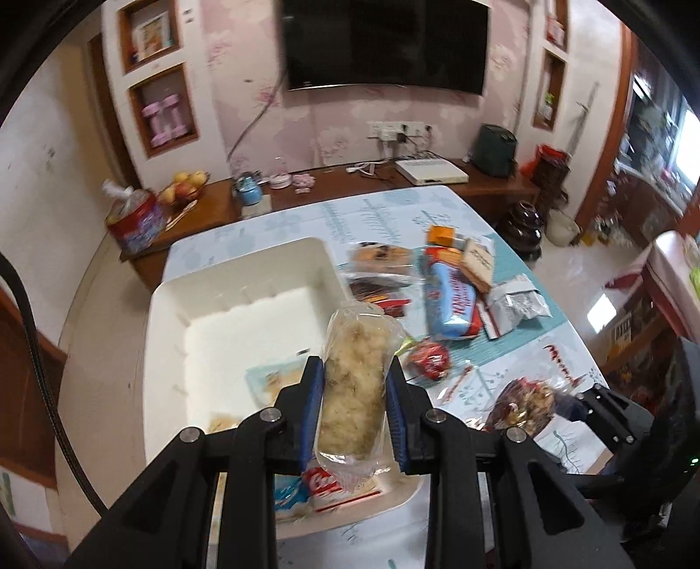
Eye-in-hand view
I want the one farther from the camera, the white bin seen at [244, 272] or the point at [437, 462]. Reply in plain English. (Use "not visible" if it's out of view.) Between the white bin seen at [244, 272] and the point at [437, 462], the one lying at greater depth is the white bin seen at [244, 272].
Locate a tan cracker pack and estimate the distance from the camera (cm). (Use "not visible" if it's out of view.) [479, 263], 37 centimeters
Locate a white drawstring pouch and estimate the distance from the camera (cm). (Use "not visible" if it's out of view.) not visible
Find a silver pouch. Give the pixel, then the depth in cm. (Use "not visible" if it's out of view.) [516, 304], 33 centimeters
